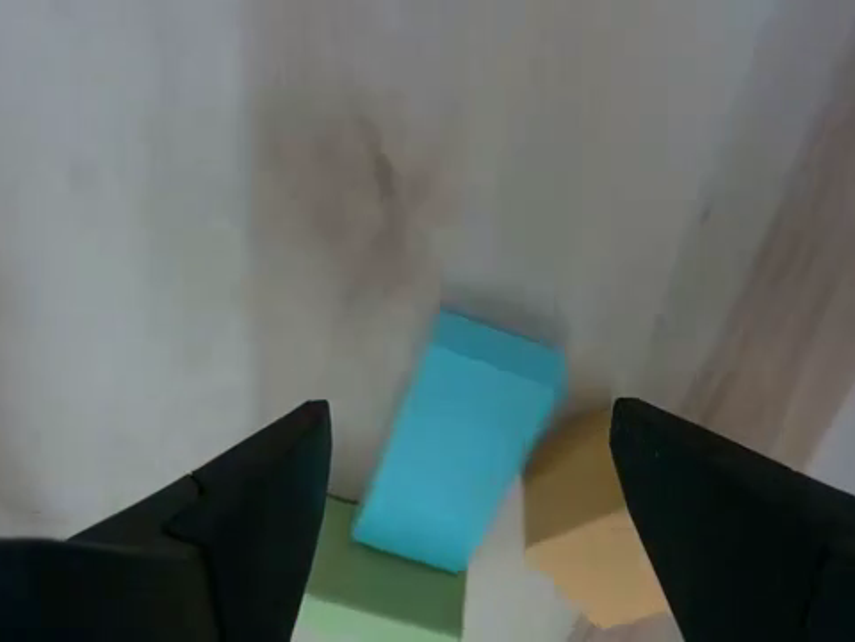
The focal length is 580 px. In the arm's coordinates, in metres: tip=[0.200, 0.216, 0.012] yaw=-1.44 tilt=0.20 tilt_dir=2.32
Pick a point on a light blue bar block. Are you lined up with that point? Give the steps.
Light blue bar block: pixel (456, 437)
Spot straight below the gripper: (473, 403)
Error right in the picture ≈ -0.003 m
Error up in the picture ≈ -0.009 m
Picture right, in the arm's axes = (cos(yaw), sin(yaw)) = (cos(-1.44), sin(-1.44)) = (0.130, -0.991)
Picture up, in the arm's axes = (-sin(yaw), cos(yaw)) = (0.991, 0.130)
Move = error right × picture right + error up × picture up = -0.003 × (0.130, -0.991) + (-0.009) × (0.991, 0.130) = (-0.009, 0.002) m
Target = tip + move = (0.200, 0.216) + (-0.009, 0.002) = (0.191, 0.218) m
Distance to move = √((-0.009)² + 0.002²) = 0.009 m
Lined up (within 0.02 m)? 0.009 < 0.02, so yes
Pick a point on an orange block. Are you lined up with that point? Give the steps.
Orange block: pixel (581, 537)
Spot straight below the gripper: (473, 403)
Error right in the picture ≈ 0.023 m
Error up in the picture ≈ -0.020 m
Picture right, in the arm's axes = (cos(yaw), sin(yaw)) = (cos(-1.44), sin(-1.44)) = (0.130, -0.991)
Picture up, in the arm's axes = (-sin(yaw), cos(yaw)) = (0.991, 0.130)
Move = error right × picture right + error up × picture up = 0.023 × (0.130, -0.991) + (-0.020) × (0.991, 0.130) = (-0.017, -0.025) m
Target = tip + move = (0.200, 0.216) + (-0.017, -0.025) = (0.183, 0.191) m
Distance to move = √((-0.017)² + (-0.025)²) = 0.030 m
Lined up (within 0.02 m)? 0.030 ≥ 0.02, so no
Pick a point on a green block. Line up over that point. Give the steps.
Green block: pixel (378, 598)
Spot straight below the gripper: (473, 403)
Error right in the picture ≈ -0.020 m
Error up in the picture ≈ -0.050 m
Picture right, in the arm's axes = (cos(yaw), sin(yaw)) = (cos(-1.44), sin(-1.44)) = (0.130, -0.991)
Picture up, in the arm's axes = (-sin(yaw), cos(yaw)) = (0.991, 0.130)
Move = error right × picture right + error up × picture up = -0.020 × (0.130, -0.991) + (-0.050) × (0.991, 0.130) = (-0.052, 0.013) m
Target = tip + move = (0.200, 0.216) + (-0.052, 0.013) = (0.148, 0.229) m
Distance to move = √((-0.052)² + 0.013²) = 0.054 m
Already lined up (within 0.02 m)? 0.054 ≥ 0.02, so no
